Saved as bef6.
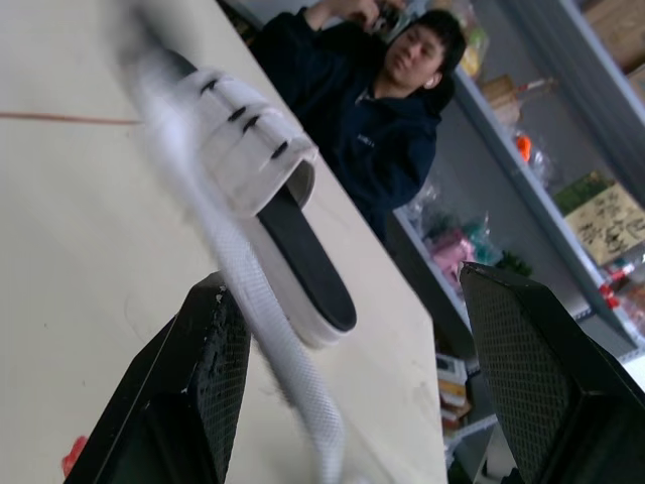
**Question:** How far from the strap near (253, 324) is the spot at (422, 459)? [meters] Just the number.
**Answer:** 0.332

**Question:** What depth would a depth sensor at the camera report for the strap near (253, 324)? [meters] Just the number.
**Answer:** 0.083

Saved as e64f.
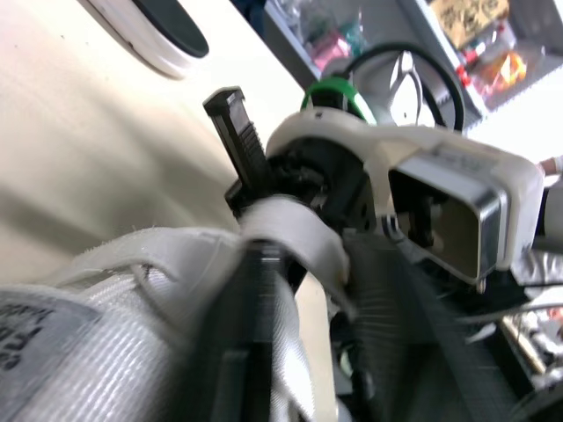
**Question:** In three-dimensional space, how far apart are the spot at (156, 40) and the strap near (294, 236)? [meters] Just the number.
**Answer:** 0.211

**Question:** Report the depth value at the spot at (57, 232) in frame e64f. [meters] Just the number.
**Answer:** 0.125

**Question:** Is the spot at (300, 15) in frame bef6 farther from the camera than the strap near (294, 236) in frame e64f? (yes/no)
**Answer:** Yes

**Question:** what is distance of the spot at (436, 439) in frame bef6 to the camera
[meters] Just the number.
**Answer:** 0.405

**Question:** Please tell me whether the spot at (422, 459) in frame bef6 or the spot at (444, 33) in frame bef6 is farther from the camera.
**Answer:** spot at (444, 33) in frame bef6

